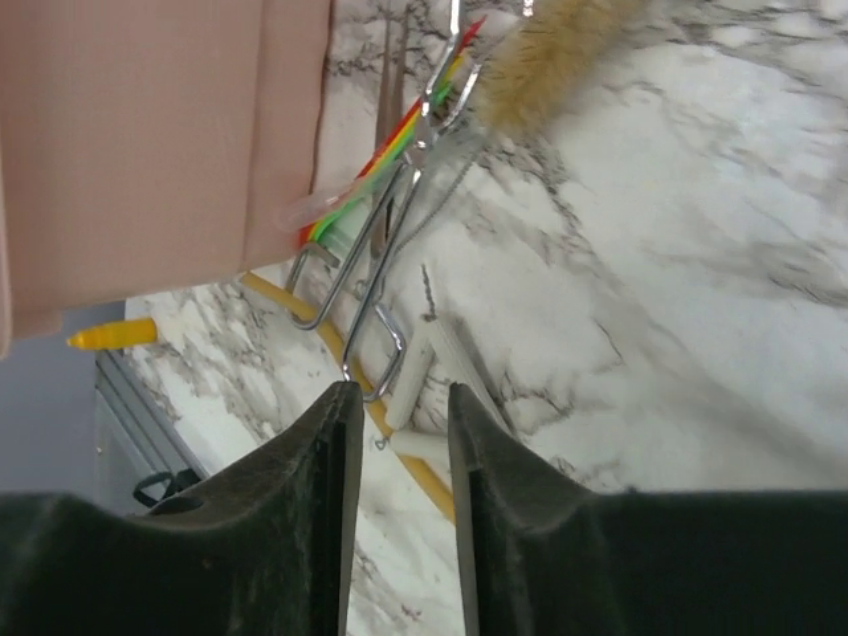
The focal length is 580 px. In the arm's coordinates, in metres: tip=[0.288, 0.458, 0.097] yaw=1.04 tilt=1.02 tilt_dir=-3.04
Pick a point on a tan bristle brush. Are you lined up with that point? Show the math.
Tan bristle brush: pixel (543, 58)
Spot straight below the gripper: (560, 355)
Offset right in the picture ≈ 0.006 m, ignoring height (the point only appears left of the landing spot because of the viewpoint)
Offset up in the picture ≈ 0.094 m
Picture right, in the arm's axes = (cos(yaw), sin(yaw)) = (cos(1.04), sin(1.04)) = (0.506, 0.862)
Picture up, in the arm's axes = (-sin(yaw), cos(yaw)) = (-0.862, 0.506)
Move = offset right · picture right + offset up · picture up = 0.006 · (0.506, 0.862) + 0.094 · (-0.862, 0.506) = (-0.078, 0.053) m
Target = tip + move = (0.288, 0.458) + (-0.078, 0.053) = (0.210, 0.511) m
Length of the move = √((-0.078)² + 0.053²) = 0.094 m
Lined up (within 0.02 m)? 0.094 ≥ 0.02, so no
